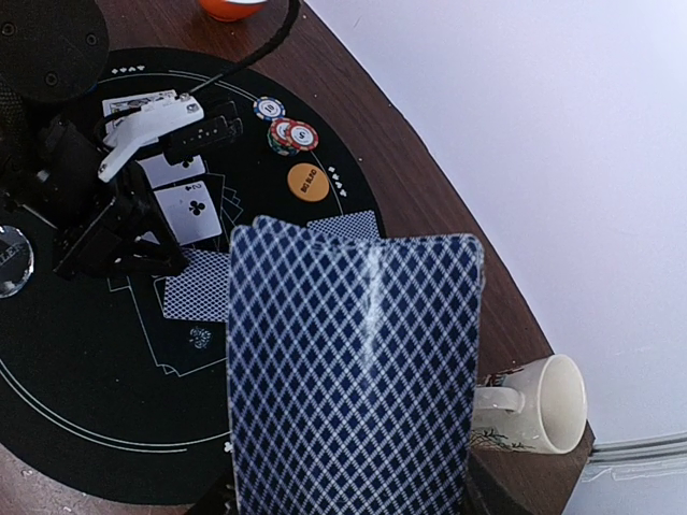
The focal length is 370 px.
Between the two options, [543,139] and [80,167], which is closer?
[80,167]

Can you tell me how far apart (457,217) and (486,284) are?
103 millimetres

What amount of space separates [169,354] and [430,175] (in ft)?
1.339

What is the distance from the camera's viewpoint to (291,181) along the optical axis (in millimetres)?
381

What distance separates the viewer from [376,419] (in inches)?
2.65

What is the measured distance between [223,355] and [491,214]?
41.2cm

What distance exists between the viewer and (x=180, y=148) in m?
0.201

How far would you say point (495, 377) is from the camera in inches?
12.54

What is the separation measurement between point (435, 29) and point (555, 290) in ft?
1.367

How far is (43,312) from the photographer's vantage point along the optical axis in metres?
0.223

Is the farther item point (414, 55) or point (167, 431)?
point (414, 55)

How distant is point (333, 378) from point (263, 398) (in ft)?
0.046

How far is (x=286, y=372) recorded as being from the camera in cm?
6.8

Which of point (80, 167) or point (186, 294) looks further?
point (186, 294)

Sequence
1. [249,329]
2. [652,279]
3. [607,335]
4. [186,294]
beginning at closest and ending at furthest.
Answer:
1. [249,329]
2. [186,294]
3. [652,279]
4. [607,335]

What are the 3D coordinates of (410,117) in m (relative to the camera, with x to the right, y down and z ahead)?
(0.103, -0.217, 0.534)

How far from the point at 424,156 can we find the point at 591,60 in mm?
277

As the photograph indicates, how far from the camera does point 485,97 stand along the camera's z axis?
439 mm

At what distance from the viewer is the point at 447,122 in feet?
1.621

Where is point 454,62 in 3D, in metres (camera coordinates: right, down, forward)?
(0.154, -0.272, 0.446)

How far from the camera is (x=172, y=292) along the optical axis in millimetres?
283

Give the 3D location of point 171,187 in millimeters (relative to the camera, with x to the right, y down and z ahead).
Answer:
(-163, -66, 316)

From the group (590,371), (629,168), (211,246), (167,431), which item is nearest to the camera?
(167,431)
